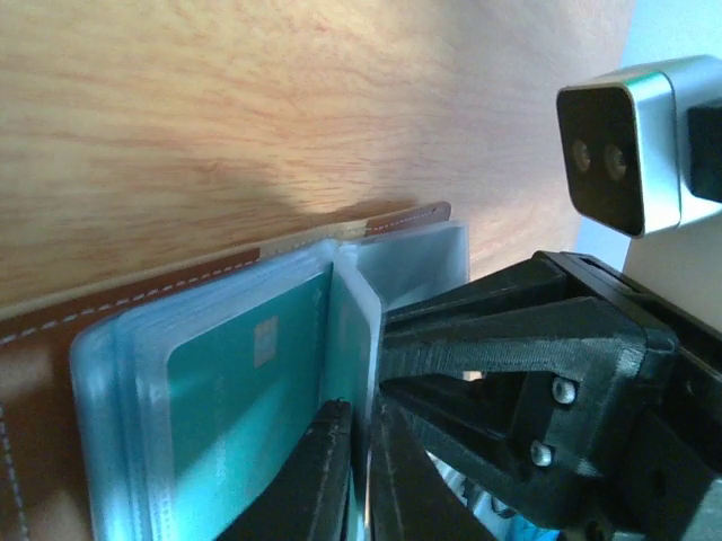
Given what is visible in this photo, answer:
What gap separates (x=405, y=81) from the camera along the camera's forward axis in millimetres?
147

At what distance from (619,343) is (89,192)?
117 millimetres

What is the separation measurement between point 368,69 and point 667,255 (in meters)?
0.106

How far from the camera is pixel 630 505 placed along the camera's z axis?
11.7 cm

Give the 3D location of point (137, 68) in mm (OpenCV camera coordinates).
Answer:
(-38, -34, 75)

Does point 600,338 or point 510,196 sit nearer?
point 600,338

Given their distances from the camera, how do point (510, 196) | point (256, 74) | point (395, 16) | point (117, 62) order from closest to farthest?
point (117, 62) < point (256, 74) < point (395, 16) < point (510, 196)

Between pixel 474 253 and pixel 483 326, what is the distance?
0.457 feet

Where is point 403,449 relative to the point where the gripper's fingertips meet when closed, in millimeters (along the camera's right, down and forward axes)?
(7, -5, -26)

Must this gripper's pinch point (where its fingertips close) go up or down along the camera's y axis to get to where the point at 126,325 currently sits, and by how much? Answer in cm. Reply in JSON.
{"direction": "up", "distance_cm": 2.4}

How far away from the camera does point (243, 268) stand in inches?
4.24

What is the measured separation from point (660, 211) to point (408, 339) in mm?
73

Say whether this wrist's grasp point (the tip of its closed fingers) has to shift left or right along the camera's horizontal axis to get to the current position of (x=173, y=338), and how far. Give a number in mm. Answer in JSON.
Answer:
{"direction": "left", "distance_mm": 34}

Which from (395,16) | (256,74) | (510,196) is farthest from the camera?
(510,196)

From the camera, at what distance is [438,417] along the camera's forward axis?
0.135m

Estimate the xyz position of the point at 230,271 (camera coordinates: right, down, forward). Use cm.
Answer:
(-3.0, 0.1, 10.5)

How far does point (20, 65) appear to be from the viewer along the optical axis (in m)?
0.062

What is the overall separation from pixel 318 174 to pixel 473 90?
10.8cm

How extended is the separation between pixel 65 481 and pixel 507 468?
109mm

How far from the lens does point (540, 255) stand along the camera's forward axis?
0.159m

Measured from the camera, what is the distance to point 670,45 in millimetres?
550

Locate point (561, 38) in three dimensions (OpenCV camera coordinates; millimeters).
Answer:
(136, -153, 293)

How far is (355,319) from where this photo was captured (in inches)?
3.96

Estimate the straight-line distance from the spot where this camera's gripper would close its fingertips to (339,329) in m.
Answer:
0.026

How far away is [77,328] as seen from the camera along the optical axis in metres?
0.076

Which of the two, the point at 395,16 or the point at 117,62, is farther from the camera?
the point at 395,16
